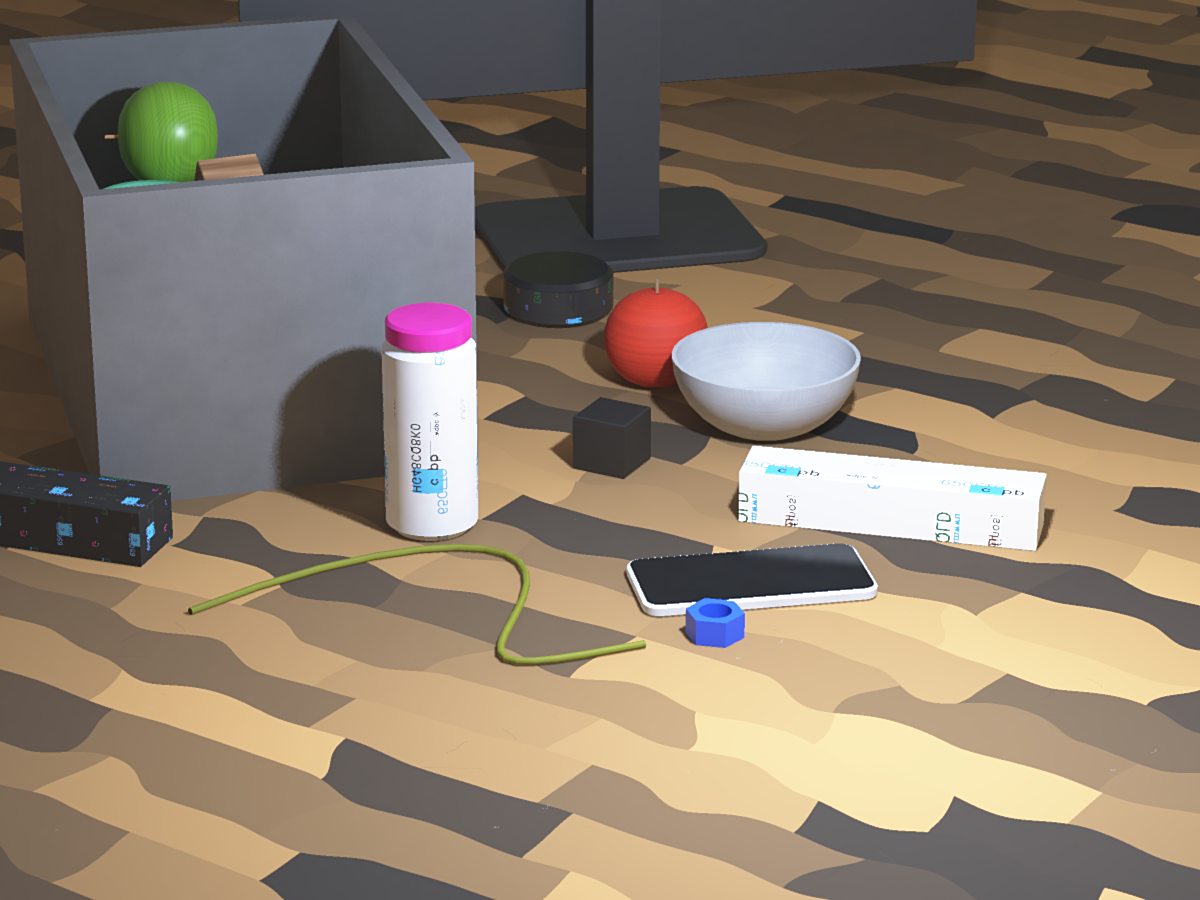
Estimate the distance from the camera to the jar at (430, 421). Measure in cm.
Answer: 213cm
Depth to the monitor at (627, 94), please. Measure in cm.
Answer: 265cm
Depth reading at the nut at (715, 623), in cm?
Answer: 202cm
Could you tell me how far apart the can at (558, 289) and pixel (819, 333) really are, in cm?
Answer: 24cm
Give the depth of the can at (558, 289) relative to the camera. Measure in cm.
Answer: 252cm
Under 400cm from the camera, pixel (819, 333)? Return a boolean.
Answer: True
